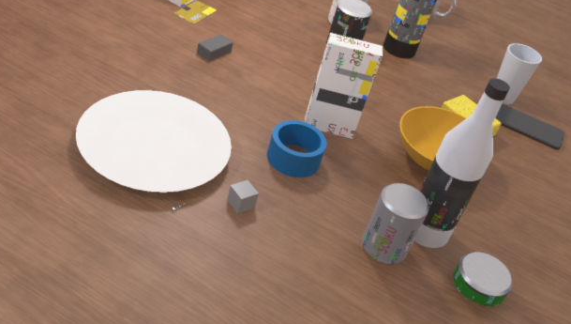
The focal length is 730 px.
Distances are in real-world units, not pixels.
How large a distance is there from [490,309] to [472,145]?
0.26 meters

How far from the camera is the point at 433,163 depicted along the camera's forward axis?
1128 millimetres

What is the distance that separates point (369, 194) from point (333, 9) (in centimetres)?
55.6

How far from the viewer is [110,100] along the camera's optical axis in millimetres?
1256

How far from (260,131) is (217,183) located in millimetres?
166

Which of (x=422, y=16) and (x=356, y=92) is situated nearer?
(x=356, y=92)

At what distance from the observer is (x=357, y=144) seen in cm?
135.4

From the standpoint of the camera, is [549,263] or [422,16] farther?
[422,16]

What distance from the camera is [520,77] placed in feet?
4.98

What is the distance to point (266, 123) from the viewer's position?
134.0 cm

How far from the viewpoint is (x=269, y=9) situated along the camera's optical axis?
5.426 feet

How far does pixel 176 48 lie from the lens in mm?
1457

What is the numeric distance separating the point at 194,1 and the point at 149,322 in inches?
33.74

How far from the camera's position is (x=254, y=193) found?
1.15m

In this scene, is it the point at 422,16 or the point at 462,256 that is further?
the point at 422,16

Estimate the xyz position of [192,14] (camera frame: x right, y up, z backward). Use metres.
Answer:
(-0.200, 0.318, -1.565)

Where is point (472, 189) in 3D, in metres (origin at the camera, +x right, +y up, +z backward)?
(0.282, -0.041, -1.116)
